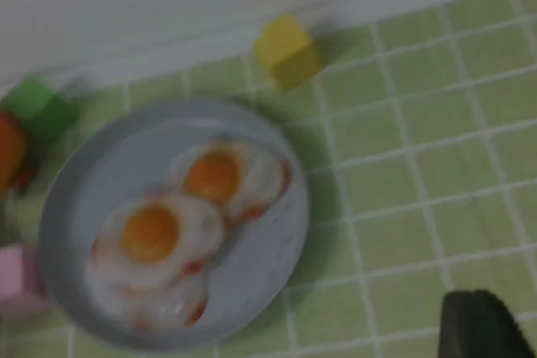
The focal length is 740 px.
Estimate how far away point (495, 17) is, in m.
0.509
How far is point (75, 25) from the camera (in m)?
0.557
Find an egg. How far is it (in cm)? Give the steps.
Position in the image: (226, 172)
Edges: (213, 202), (248, 143)
Apparent size = √((248 - 213)² + (202 - 143)²) = 69 px
Physical size ≈ 4.8 cm
Depth = focal length × physical size / apparent size = 740 × 4.8 / 69 = 51.5 cm
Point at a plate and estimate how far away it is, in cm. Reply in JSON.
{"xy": [118, 167], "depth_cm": 53.1}
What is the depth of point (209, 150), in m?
0.511
